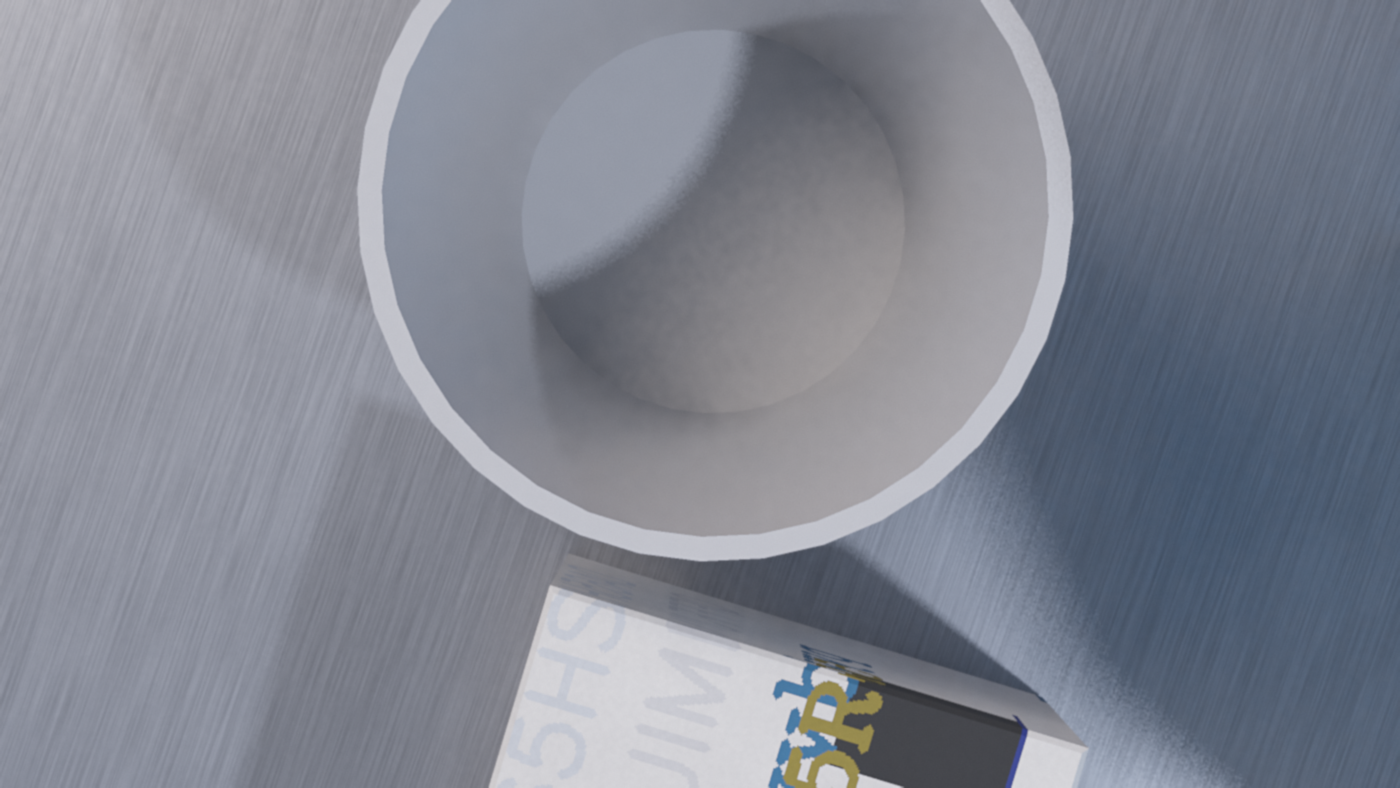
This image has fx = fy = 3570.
From the camera, how far is the cup at (715,253)? Reply in plain English.
=> Approximately 52.3 centimetres.
Has the point at (118,635) got more than 40 centimetres of space between it and the camera?
=> yes
More than 90 centimetres between the camera and the point at (1384,114)?
=> no
What depth does the camera see the point at (1360,487) at? Reply in plain English.
=> It's roughly 52.7 centimetres from the lens.
Say the depth of the point at (943,699). Reply in plain English.
=> Maybe 47.1 centimetres.
